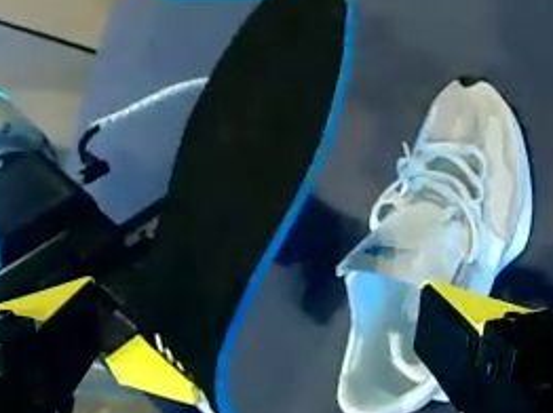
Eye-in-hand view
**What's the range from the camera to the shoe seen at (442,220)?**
Looks like 28.6 cm.

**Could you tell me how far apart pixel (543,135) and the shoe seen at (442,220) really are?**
Straight line: 14.1 cm.

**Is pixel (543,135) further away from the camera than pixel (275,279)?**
no

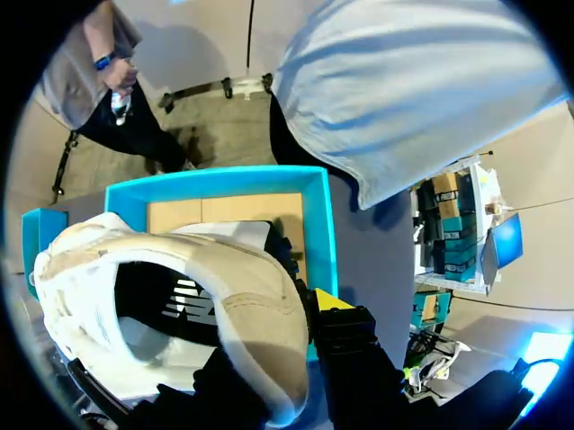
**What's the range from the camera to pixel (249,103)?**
Looks like 126.6 cm.

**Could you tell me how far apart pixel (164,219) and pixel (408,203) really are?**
Straight line: 61.7 cm.

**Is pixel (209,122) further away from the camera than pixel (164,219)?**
yes

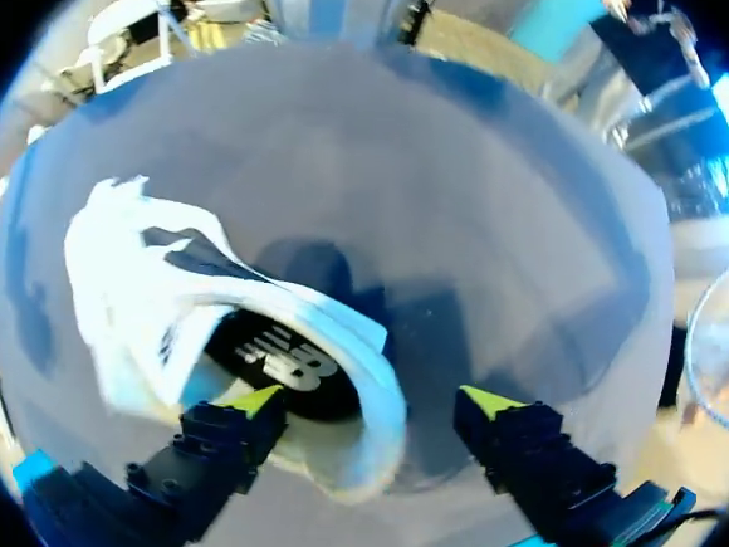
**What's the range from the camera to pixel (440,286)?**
Looks like 20.0 cm.

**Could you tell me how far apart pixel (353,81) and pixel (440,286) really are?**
Straight line: 20.3 cm.

